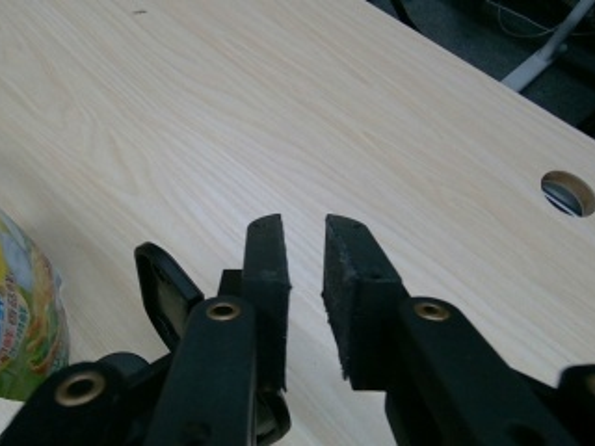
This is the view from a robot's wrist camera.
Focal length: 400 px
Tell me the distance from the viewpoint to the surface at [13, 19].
38.3 centimeters
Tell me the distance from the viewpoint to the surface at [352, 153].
35.9 centimeters
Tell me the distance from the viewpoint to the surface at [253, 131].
35.5 centimeters
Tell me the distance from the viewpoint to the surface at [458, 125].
39.5 centimeters
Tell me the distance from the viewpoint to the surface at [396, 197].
34.3 centimeters
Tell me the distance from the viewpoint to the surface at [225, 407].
5.1 centimeters
